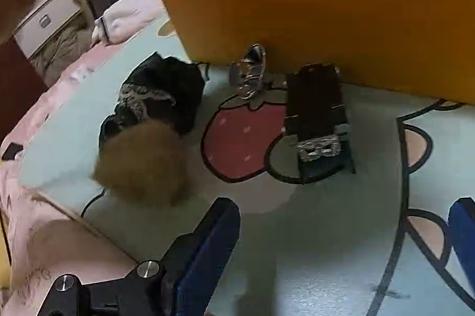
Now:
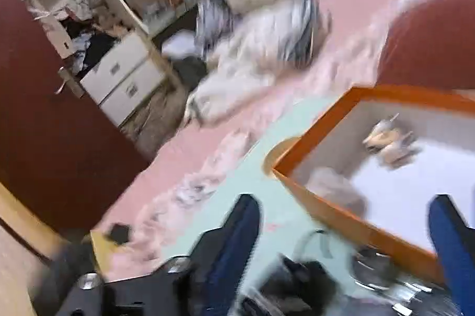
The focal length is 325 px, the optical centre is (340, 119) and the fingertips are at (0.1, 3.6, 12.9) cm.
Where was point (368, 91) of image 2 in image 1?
out of view
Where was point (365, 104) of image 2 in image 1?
out of view
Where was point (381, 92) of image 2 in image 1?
out of view
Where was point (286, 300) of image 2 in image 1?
[152, 92]
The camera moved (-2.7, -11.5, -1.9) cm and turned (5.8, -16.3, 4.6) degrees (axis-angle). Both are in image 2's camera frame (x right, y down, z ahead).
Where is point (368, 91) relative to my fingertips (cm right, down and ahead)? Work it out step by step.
Same point in image 1: out of view, so can't triangulate
Depth by eye ≈ 32.9 cm
Right of the camera = (x − centre x) × depth ÷ focal length = (368 − 340) × 32.9 ÷ 325 = 2.8 cm
Down from the camera = (y − centre y) × depth ÷ focal length = (91 − 119) × 32.9 ÷ 325 = -2.8 cm
From the fingertips = (right, down, depth) − fingertips = (2.8, -2.8, 32.9) − (0.1, 3.6, 12.9) = (2.7, -6.4, 20.0) cm
Between the fingers? no
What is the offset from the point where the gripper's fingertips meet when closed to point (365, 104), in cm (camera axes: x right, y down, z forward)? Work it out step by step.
Same point in image 1: out of view, so can't triangulate
Depth by eye ≈ 34.2 cm
Right of the camera = (x − centre x) × depth ÷ focal length = (365 − 340) × 34.2 ÷ 325 = 2.6 cm
Down from the camera = (y − centre y) × depth ÷ focal length = (104 − 119) × 34.2 ÷ 325 = -1.6 cm
From the fingertips = (right, down, depth) − fingertips = (2.6, -1.6, 34.2) − (0.1, 3.6, 12.9) = (2.5, -5.2, 21.3) cm
Between the fingers? no
